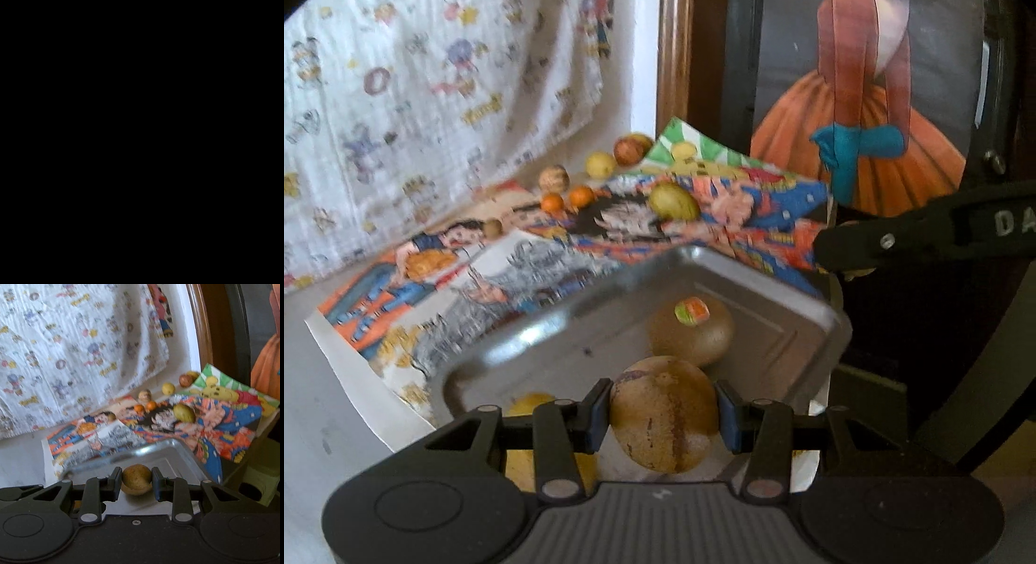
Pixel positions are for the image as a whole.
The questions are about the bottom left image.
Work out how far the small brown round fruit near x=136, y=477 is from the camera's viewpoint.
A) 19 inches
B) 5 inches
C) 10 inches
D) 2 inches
B)

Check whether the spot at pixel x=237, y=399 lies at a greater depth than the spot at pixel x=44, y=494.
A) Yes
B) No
A)

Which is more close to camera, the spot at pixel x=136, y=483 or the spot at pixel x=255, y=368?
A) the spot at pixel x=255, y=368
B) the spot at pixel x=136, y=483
B)

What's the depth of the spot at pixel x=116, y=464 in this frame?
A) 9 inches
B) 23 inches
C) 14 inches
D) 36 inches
C)

